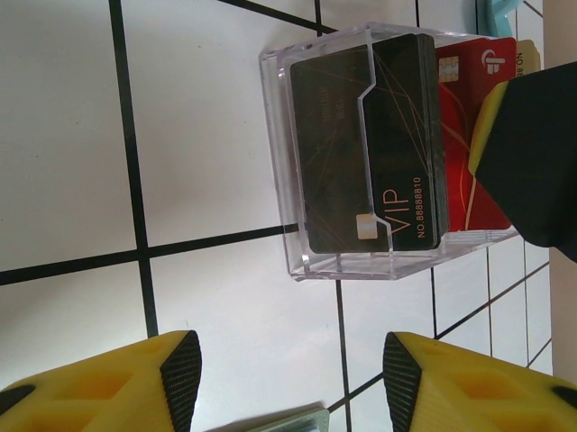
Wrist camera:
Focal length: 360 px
What is the separation between the fingertips and the tan credit card? Use a full sentence.
Measured from the fingertips, the tan credit card is 17.6 centimeters away.

How far off are the gripper fingertips from the box at (353, 227)? Use a full sentence.
The box at (353, 227) sits 7.4 centimeters from the gripper's fingertips.

